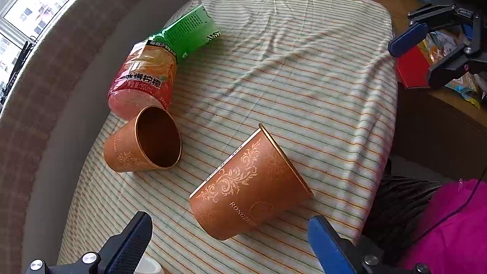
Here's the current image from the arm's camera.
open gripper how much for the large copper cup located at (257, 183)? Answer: 2.2 inches.
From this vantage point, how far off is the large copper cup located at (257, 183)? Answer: 5.5 inches.
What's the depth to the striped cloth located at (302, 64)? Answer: 8.8 inches.
